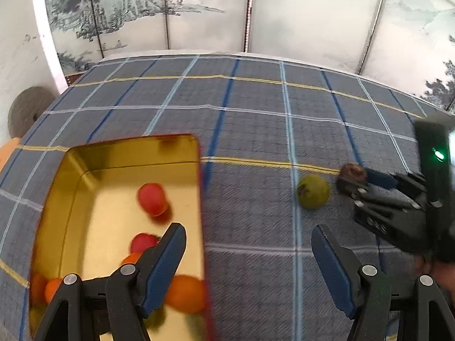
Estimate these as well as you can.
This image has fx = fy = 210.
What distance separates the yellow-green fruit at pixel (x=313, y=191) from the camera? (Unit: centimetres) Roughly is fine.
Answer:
Around 21 cm
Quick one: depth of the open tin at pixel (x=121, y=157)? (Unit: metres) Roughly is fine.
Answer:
Around 0.23 m
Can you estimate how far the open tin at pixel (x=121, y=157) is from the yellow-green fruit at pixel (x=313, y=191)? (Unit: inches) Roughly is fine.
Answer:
Around 9 in
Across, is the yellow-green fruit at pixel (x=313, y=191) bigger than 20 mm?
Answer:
Yes
